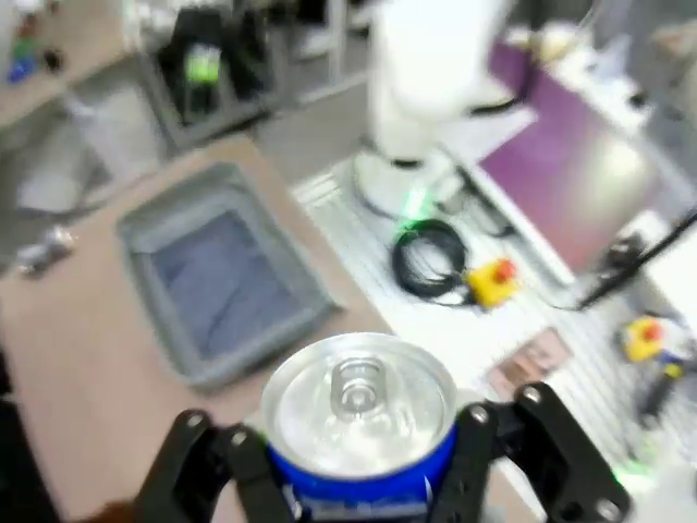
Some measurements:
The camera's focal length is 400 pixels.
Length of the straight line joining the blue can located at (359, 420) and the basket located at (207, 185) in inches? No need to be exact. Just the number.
23
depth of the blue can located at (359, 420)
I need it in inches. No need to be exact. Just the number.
4
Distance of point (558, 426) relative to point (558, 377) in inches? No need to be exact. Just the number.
27
